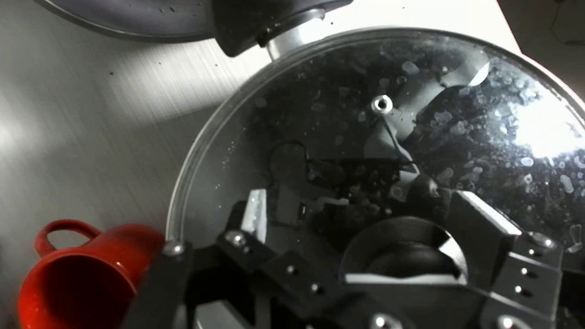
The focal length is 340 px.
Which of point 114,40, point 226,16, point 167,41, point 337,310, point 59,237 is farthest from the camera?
point 59,237

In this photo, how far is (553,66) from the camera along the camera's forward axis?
3.155 feet

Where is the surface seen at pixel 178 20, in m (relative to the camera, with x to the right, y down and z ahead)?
(-0.096, -0.122, 0.283)

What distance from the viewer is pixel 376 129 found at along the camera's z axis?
0.170m

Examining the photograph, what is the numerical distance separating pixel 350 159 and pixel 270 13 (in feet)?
0.293

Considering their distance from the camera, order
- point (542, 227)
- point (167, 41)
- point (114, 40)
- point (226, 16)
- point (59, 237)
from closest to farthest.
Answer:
point (542, 227) < point (226, 16) < point (167, 41) < point (114, 40) < point (59, 237)

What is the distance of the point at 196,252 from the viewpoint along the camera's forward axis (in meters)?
0.112

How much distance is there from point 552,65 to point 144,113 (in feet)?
3.682

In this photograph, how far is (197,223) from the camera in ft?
0.611

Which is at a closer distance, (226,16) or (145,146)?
(226,16)

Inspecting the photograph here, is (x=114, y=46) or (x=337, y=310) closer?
(x=337, y=310)

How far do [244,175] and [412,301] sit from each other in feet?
0.369

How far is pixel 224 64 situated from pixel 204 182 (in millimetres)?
146

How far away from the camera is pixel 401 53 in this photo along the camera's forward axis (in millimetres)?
170

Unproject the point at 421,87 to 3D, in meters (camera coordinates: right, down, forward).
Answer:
(0.065, -0.039, 0.168)

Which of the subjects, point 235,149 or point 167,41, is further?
point 167,41

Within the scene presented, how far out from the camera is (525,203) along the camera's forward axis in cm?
16.2

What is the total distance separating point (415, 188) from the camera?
166mm

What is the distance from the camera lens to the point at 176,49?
0.968 feet

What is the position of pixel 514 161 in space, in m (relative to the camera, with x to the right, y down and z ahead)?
(0.108, -0.002, 0.163)

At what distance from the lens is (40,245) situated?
0.254 metres

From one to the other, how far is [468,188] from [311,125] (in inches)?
3.27

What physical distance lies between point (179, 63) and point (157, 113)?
4.9 centimetres
